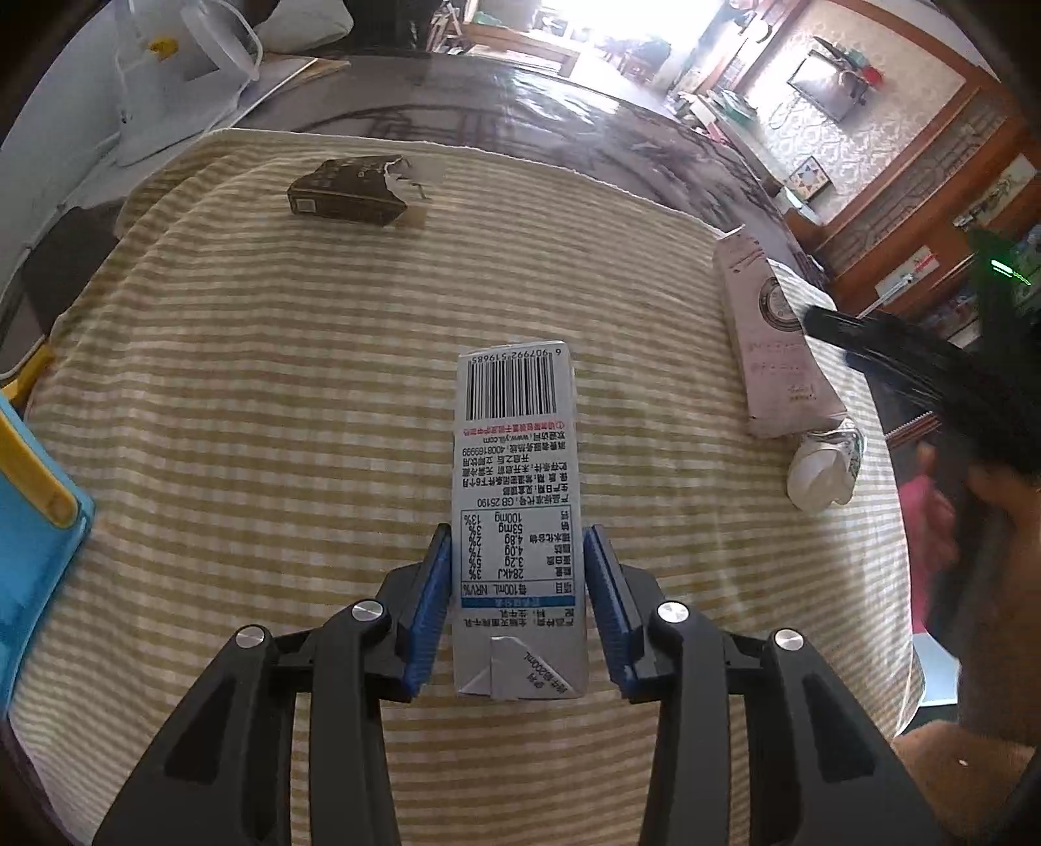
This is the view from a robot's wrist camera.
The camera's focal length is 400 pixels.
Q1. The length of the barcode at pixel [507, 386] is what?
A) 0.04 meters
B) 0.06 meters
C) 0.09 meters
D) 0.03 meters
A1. D)

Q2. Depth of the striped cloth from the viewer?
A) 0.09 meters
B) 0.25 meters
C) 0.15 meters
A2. C)

